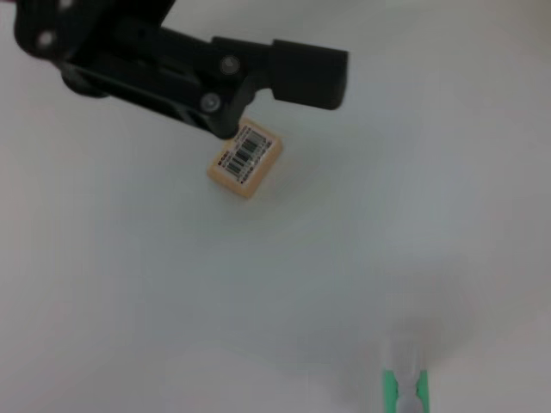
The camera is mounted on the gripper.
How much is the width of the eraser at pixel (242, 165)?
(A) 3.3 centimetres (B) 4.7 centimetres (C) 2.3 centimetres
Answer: (C)
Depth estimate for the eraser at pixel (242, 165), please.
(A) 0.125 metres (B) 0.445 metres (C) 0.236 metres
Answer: (C)
